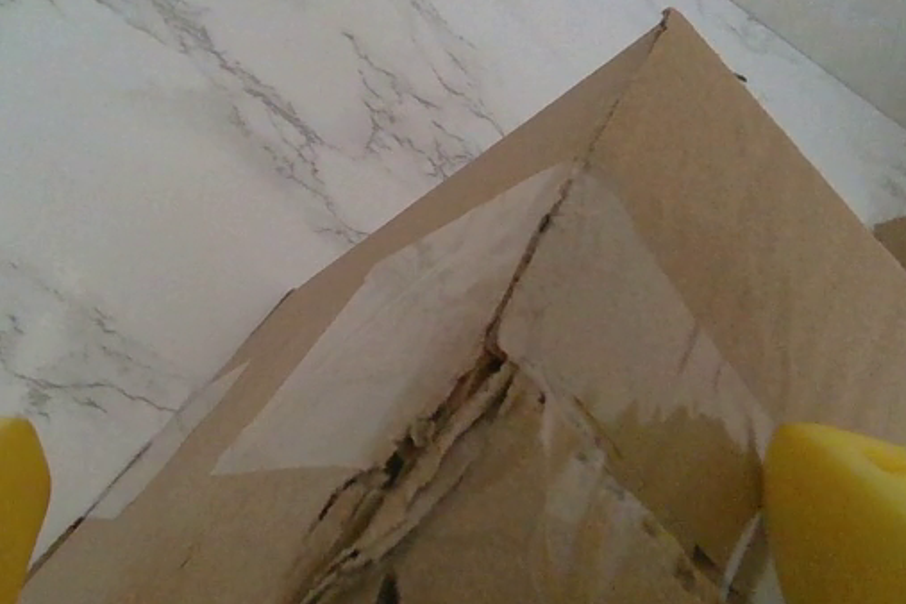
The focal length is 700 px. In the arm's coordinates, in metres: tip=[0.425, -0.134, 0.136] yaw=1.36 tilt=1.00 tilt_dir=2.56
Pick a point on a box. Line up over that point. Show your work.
Box: at (478, 453)
Spot straight below the gripper: (397, 461)
Offset right in the picture ≈ -0.008 m (as if seen from straight overhead; perspective puts the point's pixel right of the landing spot)
Offset up in the picture ≈ -0.002 m
Picture right, in the arm's axes = (cos(yaw), sin(yaw)) = (cos(1.36), sin(1.36)) = (0.209, 0.978)
Picture up, in the arm's axes = (-sin(yaw), cos(yaw)) = (-0.978, 0.209)
Move = offset right × picture right + offset up × picture up = -0.008 × (0.209, 0.978) + (-0.002) × (-0.978, 0.209) = (0.000, -0.008) m
New position = tip + move = (0.425, -0.134) + (0.000, -0.008) = (0.425, -0.142) m
Length of the move = √(0.000² + (-0.008)²) = 0.008 m
Lined up before the move (within 0.02 m)? 0.008 < 0.02, so yes
